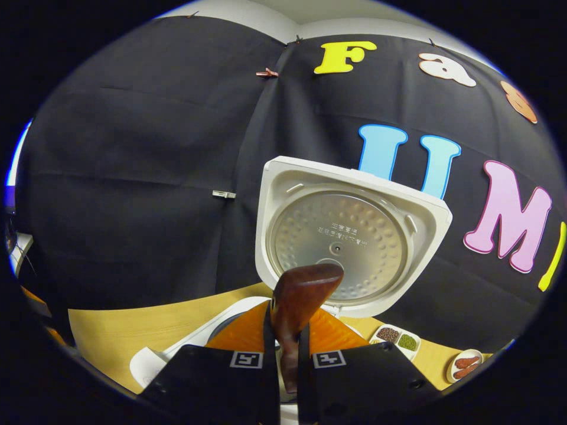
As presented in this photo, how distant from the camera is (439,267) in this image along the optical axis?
1.306 feet

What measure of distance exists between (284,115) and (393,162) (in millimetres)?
485

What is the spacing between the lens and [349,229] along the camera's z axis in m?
0.232

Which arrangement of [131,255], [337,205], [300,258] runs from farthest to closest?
1. [131,255]
2. [300,258]
3. [337,205]

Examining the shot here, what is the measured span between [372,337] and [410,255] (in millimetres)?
354

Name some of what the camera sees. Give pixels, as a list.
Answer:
- plate [464,363]

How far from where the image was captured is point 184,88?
0.586m

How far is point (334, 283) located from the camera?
0.082m

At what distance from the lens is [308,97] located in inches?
25.59

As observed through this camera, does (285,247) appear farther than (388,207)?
Yes

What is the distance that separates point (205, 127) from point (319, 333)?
839 millimetres

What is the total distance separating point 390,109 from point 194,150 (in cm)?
77.0

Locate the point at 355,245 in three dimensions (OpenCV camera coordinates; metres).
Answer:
(0.095, 0.049, 0.235)

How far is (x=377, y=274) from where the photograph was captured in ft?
0.753

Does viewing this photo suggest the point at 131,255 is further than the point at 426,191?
Yes

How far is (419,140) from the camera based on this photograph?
1.364 ft

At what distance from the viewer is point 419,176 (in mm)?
434

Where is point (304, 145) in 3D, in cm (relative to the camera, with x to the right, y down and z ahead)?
(7.8, -28.6, 66.8)
